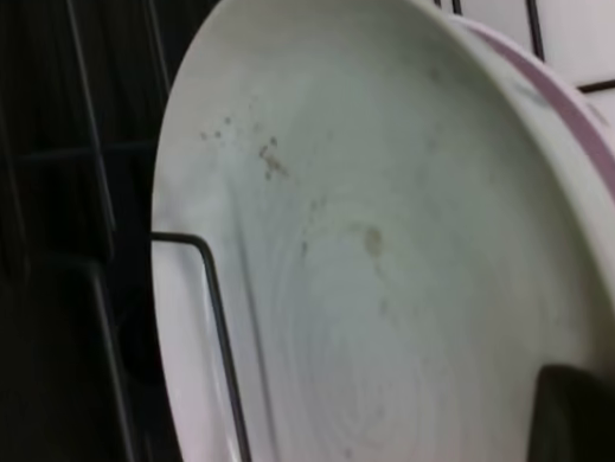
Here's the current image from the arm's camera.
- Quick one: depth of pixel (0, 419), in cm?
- Roughly 26.9cm.
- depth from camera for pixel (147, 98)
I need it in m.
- Somewhere near 0.307m.
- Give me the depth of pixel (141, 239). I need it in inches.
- It's about 11.9in away.
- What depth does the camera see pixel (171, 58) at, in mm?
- About 314mm.
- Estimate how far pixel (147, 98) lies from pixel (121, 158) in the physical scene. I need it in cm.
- The distance is about 2.8cm.
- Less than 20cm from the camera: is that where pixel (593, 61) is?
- No
